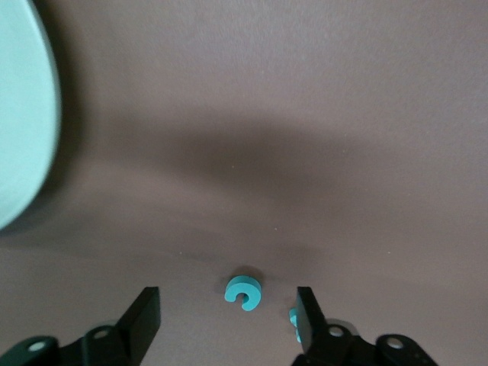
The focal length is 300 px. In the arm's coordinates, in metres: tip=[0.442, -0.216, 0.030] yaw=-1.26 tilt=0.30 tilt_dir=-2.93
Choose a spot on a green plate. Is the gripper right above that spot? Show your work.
Green plate: pixel (29, 89)
Where the gripper would land: (232, 256)
Offset right in the picture ≈ -0.106 m
Offset up in the picture ≈ 0.111 m
Picture right, in the arm's axes = (cos(yaw), sin(yaw)) = (cos(-1.26), sin(-1.26)) = (0.306, -0.952)
Picture up, in the arm's axes = (-sin(yaw), cos(yaw)) = (0.952, 0.306)
Move = offset right × picture right + offset up × picture up = -0.106 × (0.306, -0.952) + 0.111 × (0.952, 0.306) = (0.073, 0.135) m
Target = tip + move = (0.442, -0.216) + (0.073, 0.135) = (0.515, -0.081) m
Distance to move = √(0.073² + 0.135²) = 0.153 m
Lined up (within 0.02 m)? 0.153 ≥ 0.02, so no
